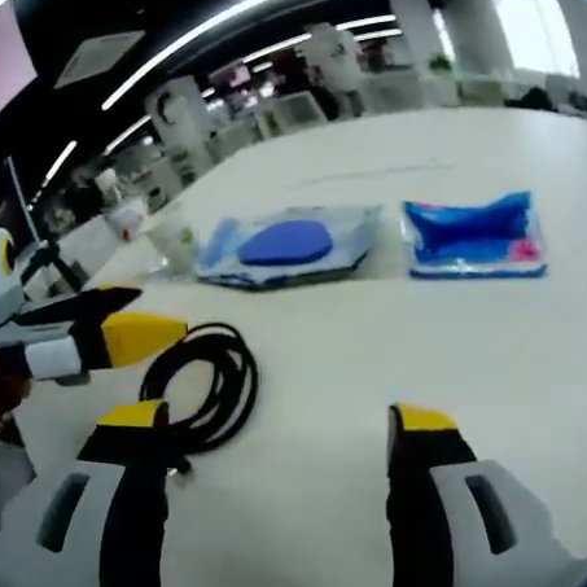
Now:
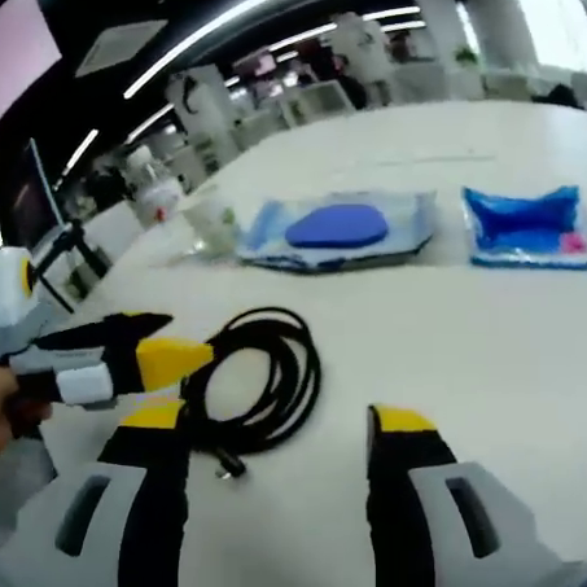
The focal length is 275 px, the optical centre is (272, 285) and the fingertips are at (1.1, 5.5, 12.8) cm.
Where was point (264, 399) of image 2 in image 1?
[207, 405]
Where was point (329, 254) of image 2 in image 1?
[275, 271]
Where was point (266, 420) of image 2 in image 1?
[208, 424]
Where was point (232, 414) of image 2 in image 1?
[182, 417]
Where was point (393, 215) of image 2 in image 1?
[339, 231]
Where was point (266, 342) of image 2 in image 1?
[213, 355]
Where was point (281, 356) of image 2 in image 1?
[224, 367]
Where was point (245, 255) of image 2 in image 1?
[200, 273]
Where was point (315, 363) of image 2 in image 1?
[253, 373]
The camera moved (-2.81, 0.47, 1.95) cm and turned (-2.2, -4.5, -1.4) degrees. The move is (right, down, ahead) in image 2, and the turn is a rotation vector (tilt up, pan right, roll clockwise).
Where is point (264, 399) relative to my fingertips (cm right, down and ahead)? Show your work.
In image 1: (207, 405)
Lens distortion: too large to triangulate
Depth ≈ 16.1 cm
Right of the camera ≈ -0.5 cm
Down from the camera ≈ 7.1 cm
Offset = (right, down, depth) - fingertips = (-0.5, 7.1, 16.1) - (1.1, 5.5, 12.8) = (-1.6, 1.6, 3.3) cm
Between the fingers? no
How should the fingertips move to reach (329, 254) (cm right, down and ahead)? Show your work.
In image 1: (275, 271)
Lens distortion: small
Without the rotation = (275, 271) rotated by (2.2, 4.5, 1.4) degrees = (297, 261)
Shift in x = 297 - 329 = -32 px
Pixels from centre = 297 - 272 = 25 px
Depth = (focal length * move right - pixels from centre * move ahead) / shift = (275 * (-2.81) - 25 * 1.95) / (-32) = (-772.75 - 48.75) / (-32) = -821.5 / (-32) = 25.7 cm
Right of the camera = (x - centre x) * depth / focal length = (329 - 272) * 25.7 / 275 = 5.3 cm
Down from the camera = (y - centre y) * depth / focal length = (254 - 285) * 25.7 / 275 = -2.9 cm
Offset = (right, down, depth) - fingertips = (5.3, -2.9, 25.7) - (1.1, 5.5, 12.8) = (4.2, -8.4, 12.9) cm
Between the fingers? no
